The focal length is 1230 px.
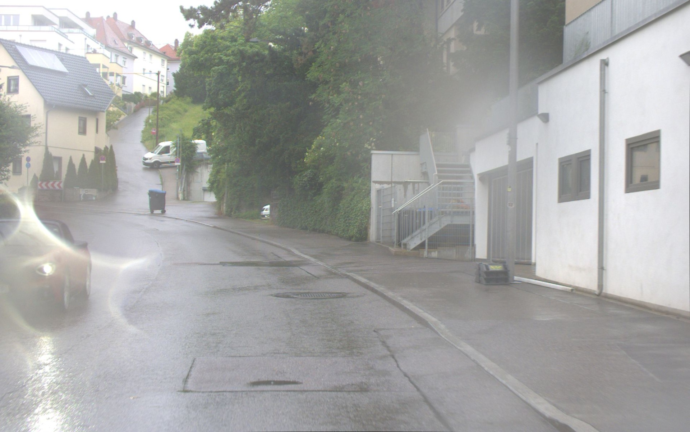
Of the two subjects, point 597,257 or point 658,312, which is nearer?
point 658,312

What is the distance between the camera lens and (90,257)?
57.6 feet

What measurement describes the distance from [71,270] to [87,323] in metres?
0.83

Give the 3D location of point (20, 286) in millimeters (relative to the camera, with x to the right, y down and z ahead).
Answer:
(-4186, 956, 15995)

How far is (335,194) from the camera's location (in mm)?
42981

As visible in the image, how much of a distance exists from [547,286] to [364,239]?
19.4 m

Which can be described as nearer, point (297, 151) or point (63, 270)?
point (63, 270)

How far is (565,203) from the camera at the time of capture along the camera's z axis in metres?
20.3

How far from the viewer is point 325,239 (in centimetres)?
4063

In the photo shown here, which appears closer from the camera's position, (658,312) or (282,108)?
(658,312)

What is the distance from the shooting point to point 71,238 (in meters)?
16.1

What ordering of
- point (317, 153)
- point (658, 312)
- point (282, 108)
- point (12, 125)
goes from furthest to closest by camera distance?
point (12, 125) → point (282, 108) → point (317, 153) → point (658, 312)

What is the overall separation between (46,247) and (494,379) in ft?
25.5

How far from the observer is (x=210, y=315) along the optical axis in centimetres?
1602

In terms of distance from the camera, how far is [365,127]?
39603mm

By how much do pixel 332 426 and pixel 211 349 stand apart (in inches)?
171

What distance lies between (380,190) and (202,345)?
26.2 meters

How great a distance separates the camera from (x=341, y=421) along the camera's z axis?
334 inches

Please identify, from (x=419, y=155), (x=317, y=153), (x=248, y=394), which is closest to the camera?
(x=248, y=394)

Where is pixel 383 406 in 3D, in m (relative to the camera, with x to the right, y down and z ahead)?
(0.30, 1.42, 9.03)

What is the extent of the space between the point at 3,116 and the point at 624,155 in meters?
42.6

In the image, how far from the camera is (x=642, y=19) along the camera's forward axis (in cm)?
1756

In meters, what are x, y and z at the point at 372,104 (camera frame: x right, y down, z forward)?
(1.01, -3.55, 41.08)
